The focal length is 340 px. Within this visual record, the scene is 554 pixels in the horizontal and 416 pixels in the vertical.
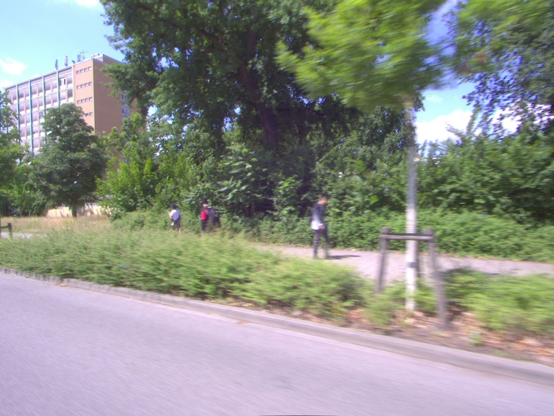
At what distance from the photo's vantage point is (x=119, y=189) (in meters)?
23.2

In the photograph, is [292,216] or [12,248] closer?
[12,248]

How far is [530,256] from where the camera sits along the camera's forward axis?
803cm

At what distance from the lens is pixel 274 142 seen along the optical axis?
17.2 metres

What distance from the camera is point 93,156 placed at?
33152 mm

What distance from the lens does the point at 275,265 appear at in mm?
6242

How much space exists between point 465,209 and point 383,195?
2461 mm

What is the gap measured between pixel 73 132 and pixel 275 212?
28062 mm

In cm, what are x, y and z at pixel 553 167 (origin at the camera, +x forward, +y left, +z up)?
(904, -768, 109)

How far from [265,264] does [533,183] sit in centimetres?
747

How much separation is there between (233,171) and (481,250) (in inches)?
413

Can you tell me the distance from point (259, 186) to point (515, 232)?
9.05 meters

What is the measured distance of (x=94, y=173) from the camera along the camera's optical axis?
37685mm

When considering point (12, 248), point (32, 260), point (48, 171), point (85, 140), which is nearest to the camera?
point (32, 260)

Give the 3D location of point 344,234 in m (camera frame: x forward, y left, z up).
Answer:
(10.87, -2.19, -0.82)

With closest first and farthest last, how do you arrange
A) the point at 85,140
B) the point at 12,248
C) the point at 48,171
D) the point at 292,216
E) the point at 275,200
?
1. the point at 12,248
2. the point at 292,216
3. the point at 275,200
4. the point at 48,171
5. the point at 85,140

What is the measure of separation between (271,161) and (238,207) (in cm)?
235

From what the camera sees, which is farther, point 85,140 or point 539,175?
point 85,140

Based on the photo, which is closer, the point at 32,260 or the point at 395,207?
the point at 32,260

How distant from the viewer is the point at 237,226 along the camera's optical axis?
13573mm

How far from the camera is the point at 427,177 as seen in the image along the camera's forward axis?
10647mm

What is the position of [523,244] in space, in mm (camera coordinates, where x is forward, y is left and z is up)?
(8121, -6154, -865)

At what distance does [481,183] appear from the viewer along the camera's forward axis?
9658 mm
